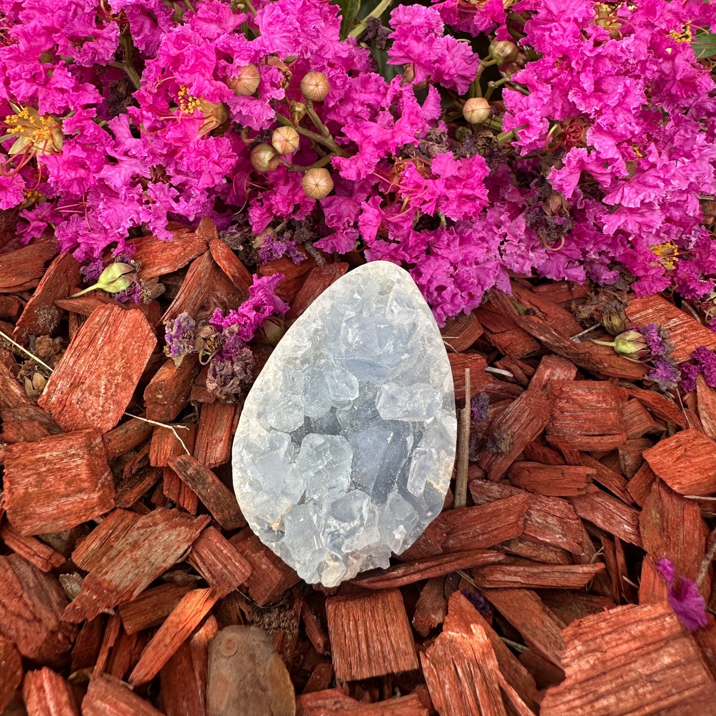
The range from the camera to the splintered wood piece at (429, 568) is 22.8 cm.
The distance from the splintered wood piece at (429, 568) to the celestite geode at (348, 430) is 4.2 cm.
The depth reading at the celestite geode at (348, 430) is 22.6 cm.
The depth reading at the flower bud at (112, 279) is 24.0 cm.
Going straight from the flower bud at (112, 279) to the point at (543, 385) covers 12.9 cm.
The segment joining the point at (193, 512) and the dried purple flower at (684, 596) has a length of 13.1 cm.
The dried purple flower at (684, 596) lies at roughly 22.6 cm from the camera.
